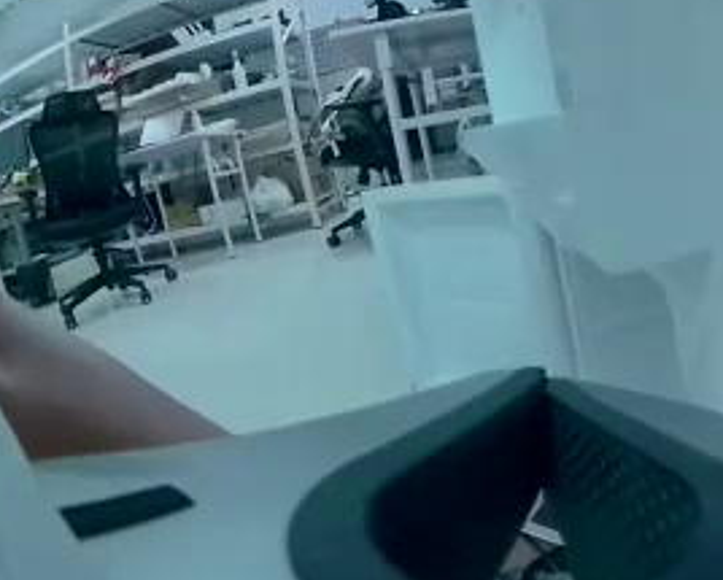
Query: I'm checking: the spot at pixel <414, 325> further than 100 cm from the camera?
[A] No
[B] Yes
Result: A
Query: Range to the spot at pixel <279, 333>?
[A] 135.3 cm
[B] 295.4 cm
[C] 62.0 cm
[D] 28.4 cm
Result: A
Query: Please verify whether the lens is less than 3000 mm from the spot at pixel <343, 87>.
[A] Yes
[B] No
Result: A
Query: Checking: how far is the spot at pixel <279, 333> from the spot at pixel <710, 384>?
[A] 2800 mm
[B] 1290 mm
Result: B
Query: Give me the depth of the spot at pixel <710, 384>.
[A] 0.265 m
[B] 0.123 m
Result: B
